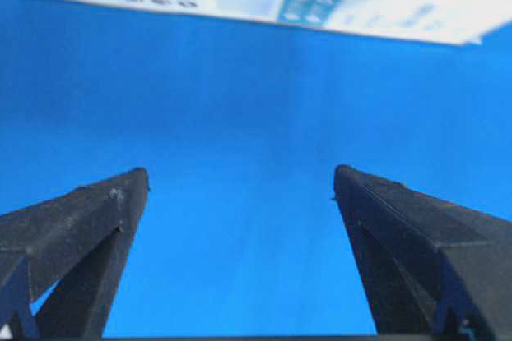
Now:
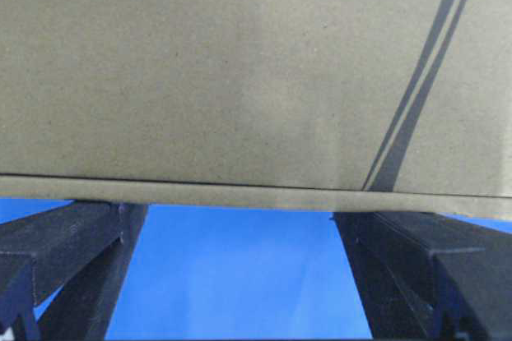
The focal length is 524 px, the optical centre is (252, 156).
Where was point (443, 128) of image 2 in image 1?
out of view
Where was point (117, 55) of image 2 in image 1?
out of view
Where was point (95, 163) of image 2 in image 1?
out of view
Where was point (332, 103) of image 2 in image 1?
out of view
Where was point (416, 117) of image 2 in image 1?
out of view
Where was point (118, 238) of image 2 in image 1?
on the gripper
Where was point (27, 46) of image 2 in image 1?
out of view
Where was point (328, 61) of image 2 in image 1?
out of view
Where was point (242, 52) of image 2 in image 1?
out of view
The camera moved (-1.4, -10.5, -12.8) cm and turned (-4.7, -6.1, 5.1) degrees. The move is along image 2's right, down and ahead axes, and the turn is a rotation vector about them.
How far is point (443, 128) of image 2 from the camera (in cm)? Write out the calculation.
Same point in image 1: out of view, so can't triangulate
Depth by eye ≈ 12.9 cm
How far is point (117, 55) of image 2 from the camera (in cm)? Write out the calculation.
Same point in image 1: out of view, so can't triangulate
Depth by eye ≈ 12.5 cm
